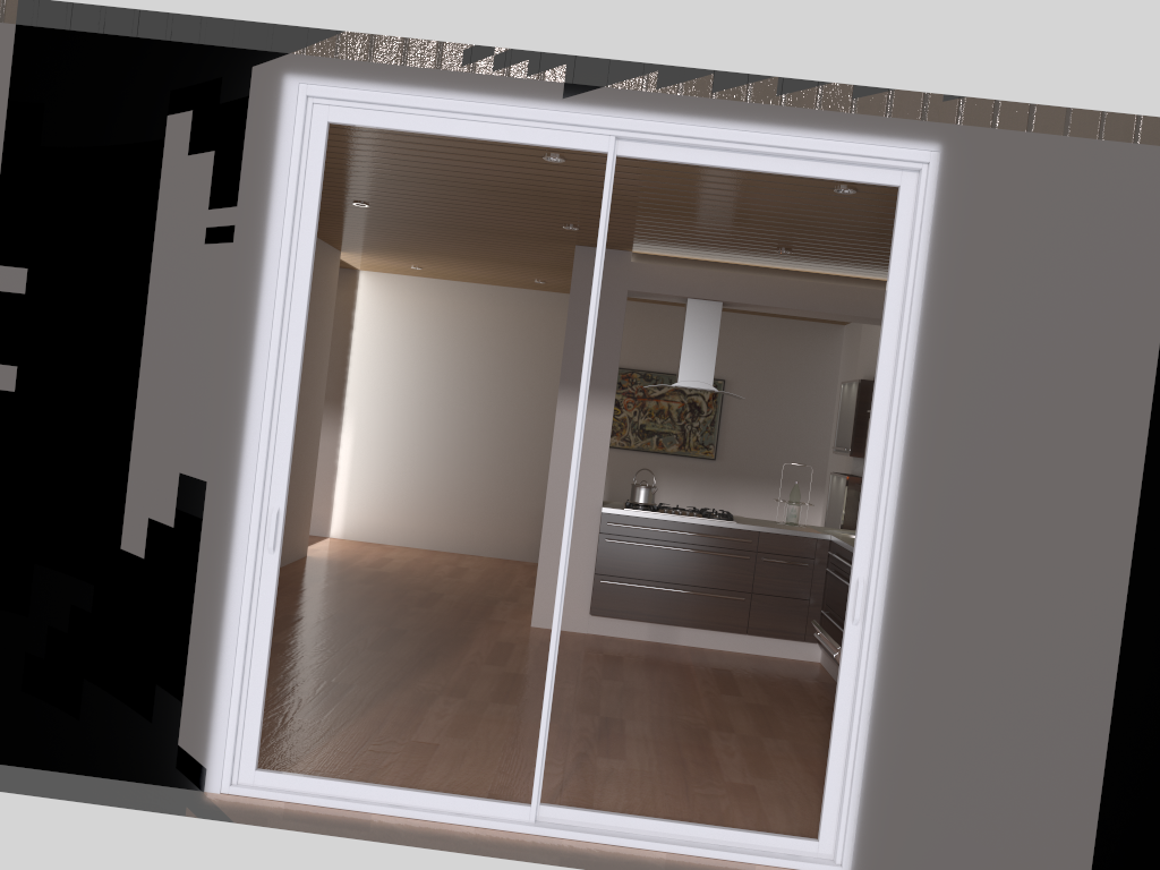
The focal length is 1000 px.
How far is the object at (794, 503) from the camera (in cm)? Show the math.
Endpoints: (797, 482), (789, 524)
Real size ≈ 31.4 cm
Size in the image = √((797 - 789)² + (524 - 482)²) = 43 px
Distance = focal length · real size / size in the image = 1000 · 31.4 / 43 = 730.2 cm
